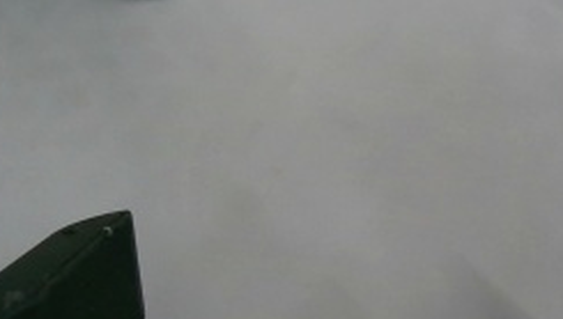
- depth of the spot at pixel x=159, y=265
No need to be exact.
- It's 14 cm away.
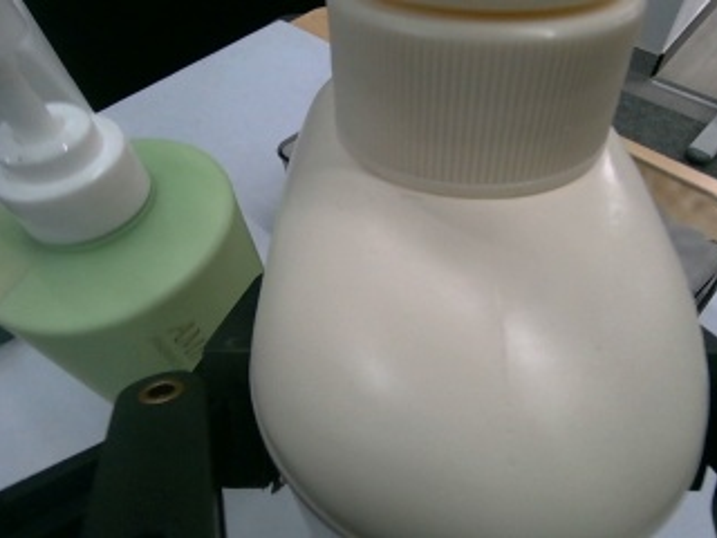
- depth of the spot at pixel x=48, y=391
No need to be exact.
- It's 33 cm away.
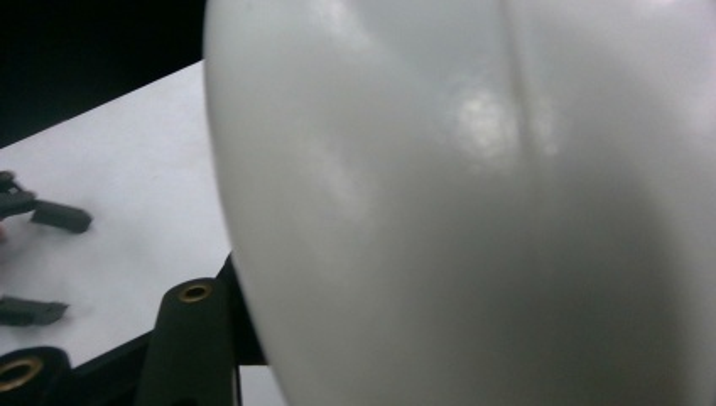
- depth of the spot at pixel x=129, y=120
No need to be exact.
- It's 42 cm away.
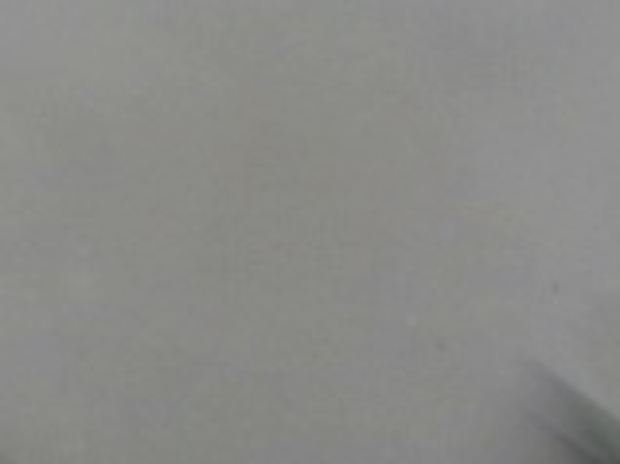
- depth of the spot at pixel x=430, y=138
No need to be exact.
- It's 13 cm away.
